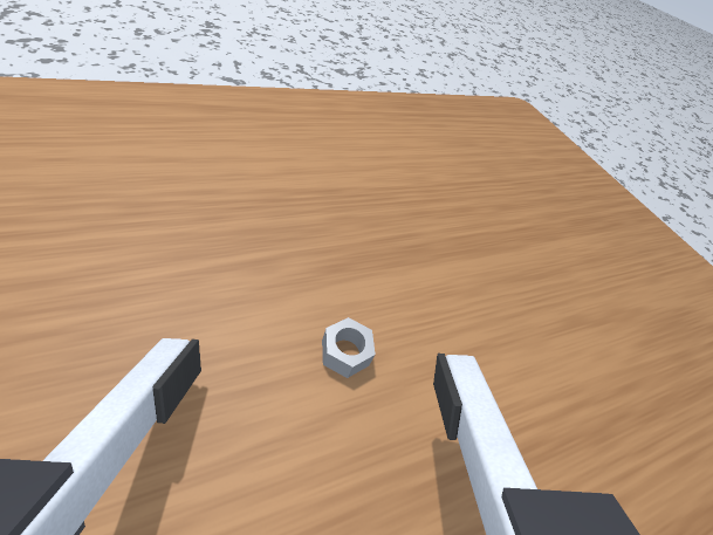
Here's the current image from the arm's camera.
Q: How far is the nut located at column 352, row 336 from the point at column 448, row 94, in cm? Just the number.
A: 23.6
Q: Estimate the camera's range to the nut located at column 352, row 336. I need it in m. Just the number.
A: 0.140
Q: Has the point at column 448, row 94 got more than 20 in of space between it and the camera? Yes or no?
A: no
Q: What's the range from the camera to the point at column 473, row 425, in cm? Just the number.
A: 8.6
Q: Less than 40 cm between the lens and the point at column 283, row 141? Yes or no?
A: yes
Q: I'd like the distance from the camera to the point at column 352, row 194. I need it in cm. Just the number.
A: 19.6
